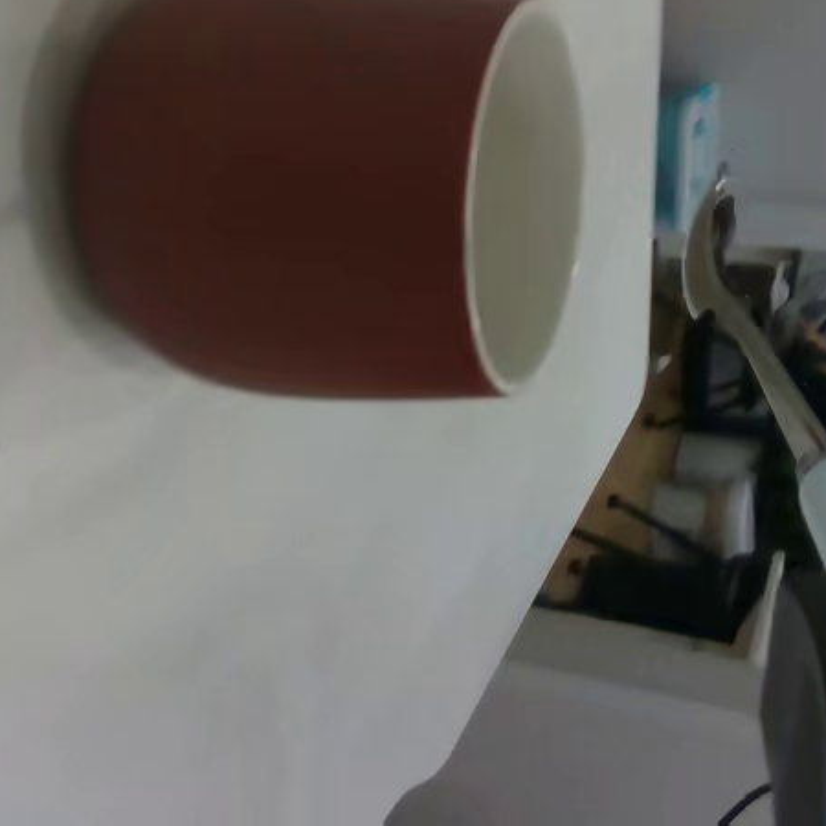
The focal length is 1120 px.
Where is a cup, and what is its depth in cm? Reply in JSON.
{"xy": [285, 186], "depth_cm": 19.9}
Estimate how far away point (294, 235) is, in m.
0.201
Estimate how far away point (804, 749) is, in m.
0.112
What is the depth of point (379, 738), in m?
0.422
